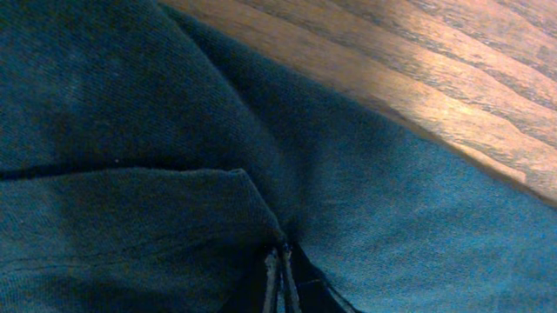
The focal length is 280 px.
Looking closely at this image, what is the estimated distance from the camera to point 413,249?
0.11m

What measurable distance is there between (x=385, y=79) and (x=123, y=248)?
9.6cm

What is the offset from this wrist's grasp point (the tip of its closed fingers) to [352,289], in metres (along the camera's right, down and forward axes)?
(0.028, 0.016, 0.010)

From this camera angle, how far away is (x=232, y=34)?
7.9cm

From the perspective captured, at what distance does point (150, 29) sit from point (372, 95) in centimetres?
6.9

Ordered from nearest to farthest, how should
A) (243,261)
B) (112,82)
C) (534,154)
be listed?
1. (112,82)
2. (243,261)
3. (534,154)

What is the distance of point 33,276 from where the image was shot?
0.250ft

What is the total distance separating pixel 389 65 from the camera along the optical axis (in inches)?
3.68

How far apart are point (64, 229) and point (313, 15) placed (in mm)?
91

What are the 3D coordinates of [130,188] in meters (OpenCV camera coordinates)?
(-0.040, 0.008, 0.076)

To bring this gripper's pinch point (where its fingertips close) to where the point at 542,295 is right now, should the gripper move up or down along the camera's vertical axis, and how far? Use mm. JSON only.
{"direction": "down", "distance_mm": 38}

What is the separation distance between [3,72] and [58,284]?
0.187 feet

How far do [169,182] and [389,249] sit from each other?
0.08 meters

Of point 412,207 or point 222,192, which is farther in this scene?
point 412,207

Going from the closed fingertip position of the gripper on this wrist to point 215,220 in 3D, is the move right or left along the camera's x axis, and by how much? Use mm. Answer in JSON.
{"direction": "left", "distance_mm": 18}

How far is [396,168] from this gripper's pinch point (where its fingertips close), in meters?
0.05

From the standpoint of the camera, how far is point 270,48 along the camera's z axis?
8.2cm

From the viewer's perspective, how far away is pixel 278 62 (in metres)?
0.08

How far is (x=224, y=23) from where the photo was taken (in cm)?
7.8

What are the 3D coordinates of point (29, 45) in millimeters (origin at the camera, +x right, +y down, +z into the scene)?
(-57, -25, 64)

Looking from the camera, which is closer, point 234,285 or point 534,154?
point 234,285

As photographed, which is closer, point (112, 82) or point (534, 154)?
point (112, 82)

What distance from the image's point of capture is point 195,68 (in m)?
0.07

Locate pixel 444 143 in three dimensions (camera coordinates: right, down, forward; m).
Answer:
(0.063, -0.005, 0.108)

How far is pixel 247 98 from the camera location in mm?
82

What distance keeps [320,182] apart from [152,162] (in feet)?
0.17

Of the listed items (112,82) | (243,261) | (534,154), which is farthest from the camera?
(534,154)
